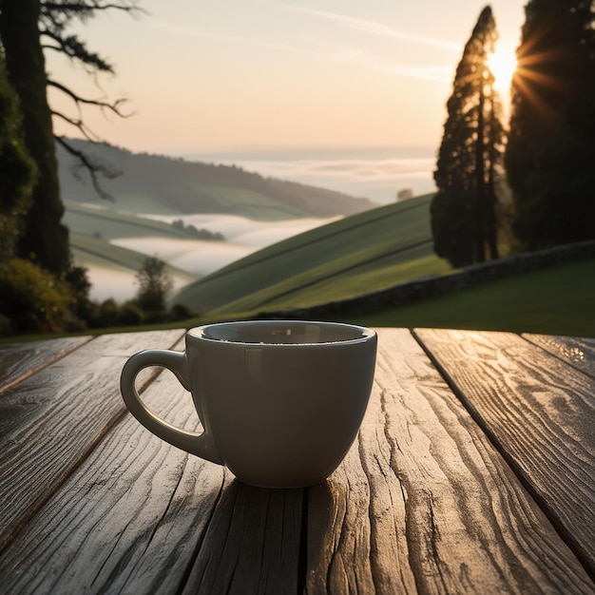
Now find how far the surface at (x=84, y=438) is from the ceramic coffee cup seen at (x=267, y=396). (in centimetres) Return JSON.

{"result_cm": 9.9}

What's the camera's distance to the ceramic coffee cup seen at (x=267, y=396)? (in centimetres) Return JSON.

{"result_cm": 52.0}

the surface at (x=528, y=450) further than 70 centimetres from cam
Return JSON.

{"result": false}

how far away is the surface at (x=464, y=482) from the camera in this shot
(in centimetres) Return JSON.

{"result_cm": 52.7}

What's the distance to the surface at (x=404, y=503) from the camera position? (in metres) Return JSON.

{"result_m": 0.521}

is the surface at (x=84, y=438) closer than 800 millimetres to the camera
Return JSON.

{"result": true}

